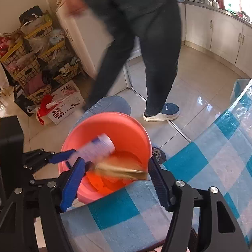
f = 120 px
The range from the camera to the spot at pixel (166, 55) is 396 millimetres.
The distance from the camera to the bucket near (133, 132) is 298 millimetres.
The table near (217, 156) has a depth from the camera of 141 millimetres.
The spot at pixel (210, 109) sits 846 millimetres from the camera.
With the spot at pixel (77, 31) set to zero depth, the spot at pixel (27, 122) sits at 592 millimetres.
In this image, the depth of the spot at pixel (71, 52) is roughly 966 millimetres.
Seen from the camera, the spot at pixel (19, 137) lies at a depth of 77 millimetres.
